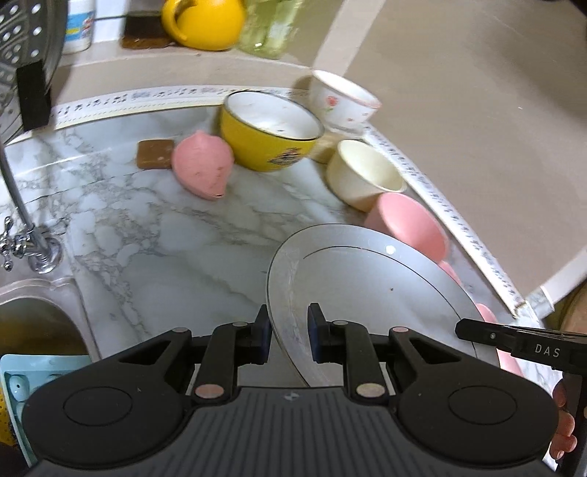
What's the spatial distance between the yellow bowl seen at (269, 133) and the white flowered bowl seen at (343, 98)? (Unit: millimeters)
Around 127 millimeters, point to point.
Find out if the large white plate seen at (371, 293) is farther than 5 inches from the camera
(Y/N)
Y.
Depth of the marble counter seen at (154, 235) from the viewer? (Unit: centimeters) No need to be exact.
24 centimeters, roughly.
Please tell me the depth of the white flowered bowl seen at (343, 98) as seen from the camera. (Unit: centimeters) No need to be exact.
Estimated at 32 centimeters.
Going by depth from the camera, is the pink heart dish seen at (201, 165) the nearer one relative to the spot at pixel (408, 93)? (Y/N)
Y.
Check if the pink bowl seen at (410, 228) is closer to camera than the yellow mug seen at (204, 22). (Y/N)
N.
